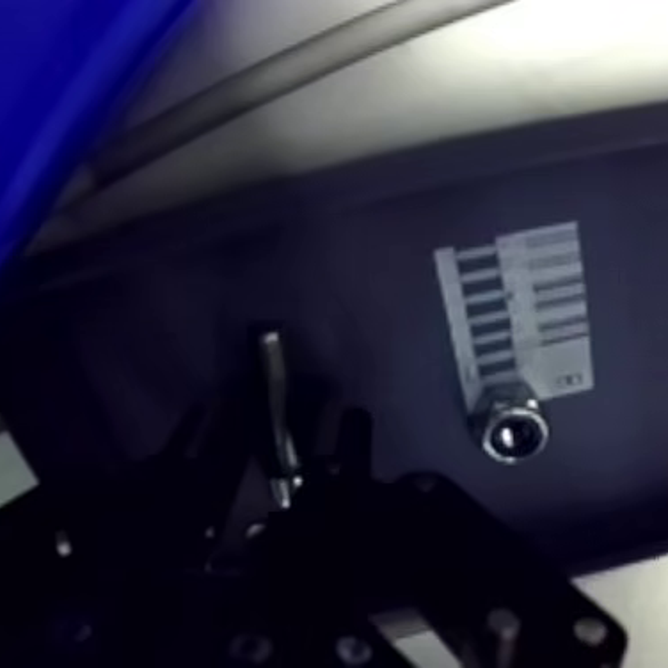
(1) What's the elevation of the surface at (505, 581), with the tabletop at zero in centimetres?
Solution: 8.7cm.
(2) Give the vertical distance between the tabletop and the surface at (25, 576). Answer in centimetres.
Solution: 8.2cm.
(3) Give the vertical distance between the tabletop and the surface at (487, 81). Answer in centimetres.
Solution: 0.0cm.
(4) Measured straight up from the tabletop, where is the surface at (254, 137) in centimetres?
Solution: 0.0cm.
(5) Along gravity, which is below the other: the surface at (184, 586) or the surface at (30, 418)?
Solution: The surface at (30, 418).
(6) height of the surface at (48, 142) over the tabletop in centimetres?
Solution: 3.5cm.
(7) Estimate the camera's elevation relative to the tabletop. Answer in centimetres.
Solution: 16.0cm.
